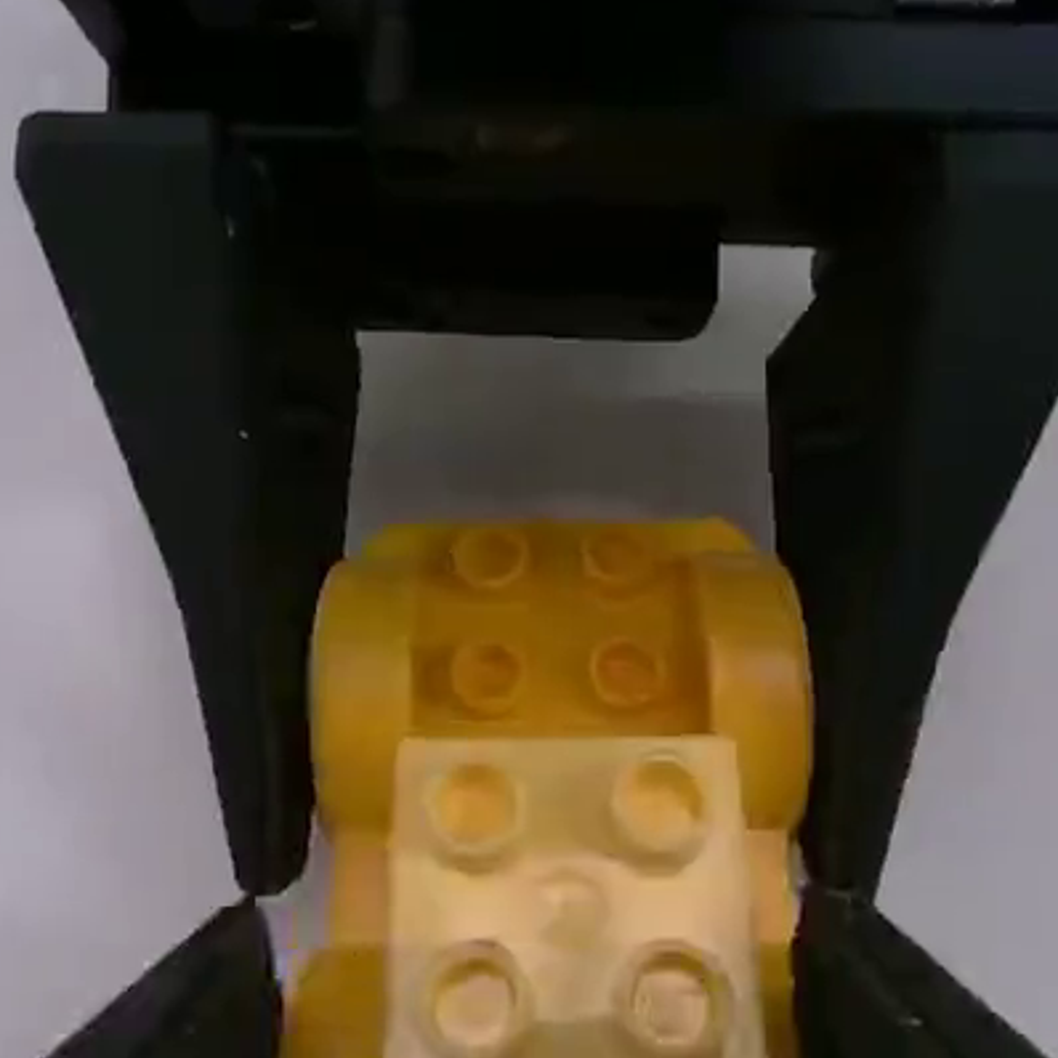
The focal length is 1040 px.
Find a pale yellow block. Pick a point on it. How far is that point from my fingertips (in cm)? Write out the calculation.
Where the fingertips would meet: pixel (538, 953), depth ≈ 9.5 cm
Pale yellow block: pixel (570, 844), depth ≈ 9.5 cm
Ahead = object depth - fingertip depth = 9.5 - 9.5 = 0.0 cm
Right of the fingertips ≈ 0.3 cm
Down from the fingertips ≈ -1.0 cm
Total distance = √(ahead² + right² + down²) = √(0.0² + 0.3² + (-1.0)²) = 1.0 cm
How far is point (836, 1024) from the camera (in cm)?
8.3
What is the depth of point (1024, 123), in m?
0.09
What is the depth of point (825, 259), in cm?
12.9
